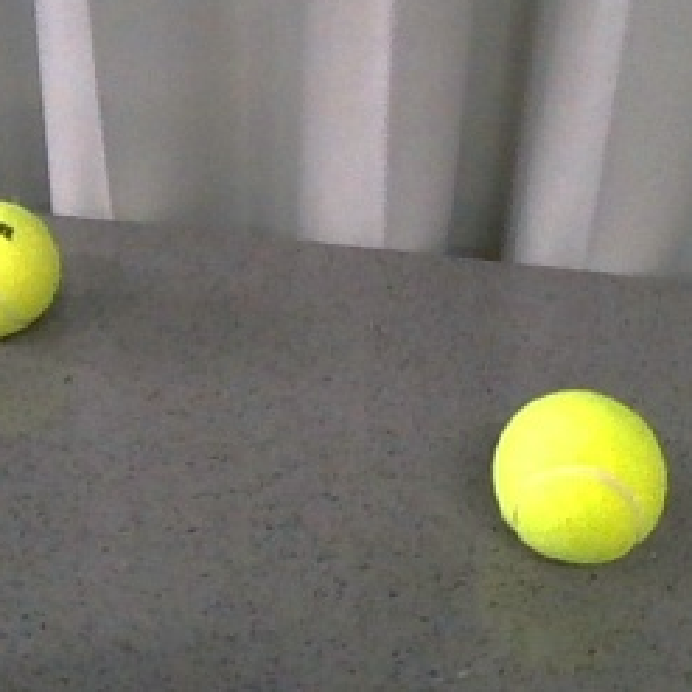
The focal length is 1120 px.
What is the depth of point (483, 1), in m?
0.595
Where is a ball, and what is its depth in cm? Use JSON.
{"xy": [575, 458], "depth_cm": 42.7}
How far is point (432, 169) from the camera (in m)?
0.638
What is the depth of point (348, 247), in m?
0.664
